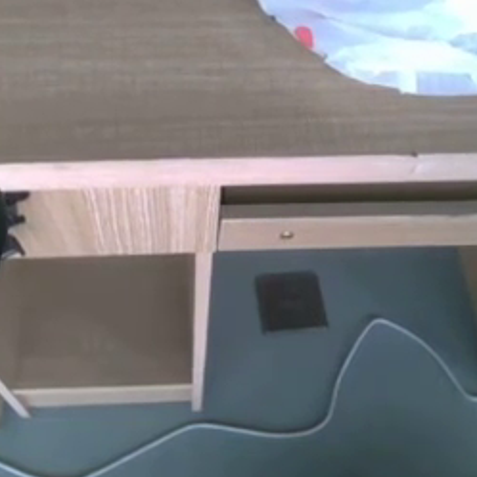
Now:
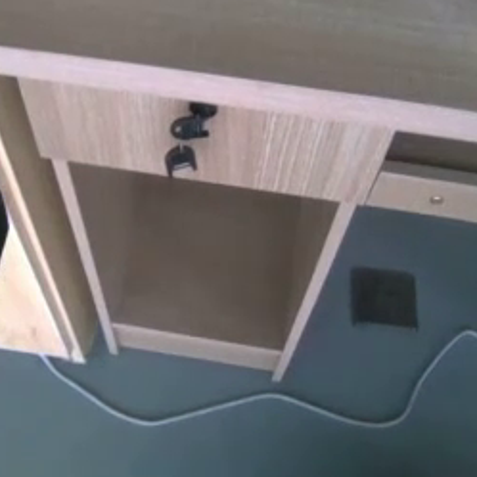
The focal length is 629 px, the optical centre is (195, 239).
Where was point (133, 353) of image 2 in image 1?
[45, 412]
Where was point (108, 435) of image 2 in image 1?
out of view
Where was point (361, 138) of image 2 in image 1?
[188, 195]
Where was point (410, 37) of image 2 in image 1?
[216, 83]
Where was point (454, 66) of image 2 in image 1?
[264, 108]
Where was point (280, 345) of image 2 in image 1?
[189, 379]
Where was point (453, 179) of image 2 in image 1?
[296, 213]
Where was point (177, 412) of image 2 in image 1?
[100, 465]
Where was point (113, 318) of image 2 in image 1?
[13, 386]
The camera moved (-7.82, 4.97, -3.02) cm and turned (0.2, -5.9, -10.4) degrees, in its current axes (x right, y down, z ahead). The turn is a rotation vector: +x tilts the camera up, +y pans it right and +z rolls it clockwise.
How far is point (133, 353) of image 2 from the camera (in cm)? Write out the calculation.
Match in image 1: (45, 412)
Lens distortion: small
Without the rotation = (45, 412) rotated by (-0.2, 5.9, 10.4) degrees = (83, 387)
Disparity in x = 83 − 133 = -50 px
Pixels from centre = 83 − 195 = -112 px
Depth = (focal length × move right − pixels from centre × move ahead) ÷ disparity = (629 × (-7.82) − (-112) × (-3.02)) ÷ (-50) = (-4918.78 − 338.24) ÷ (-50) = -5257.02 ÷ (-50) = 105.1 cm
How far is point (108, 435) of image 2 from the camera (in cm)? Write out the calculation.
Match in image 1: out of view, so can't triangulate
Depth by eye ≈ 98.3 cm
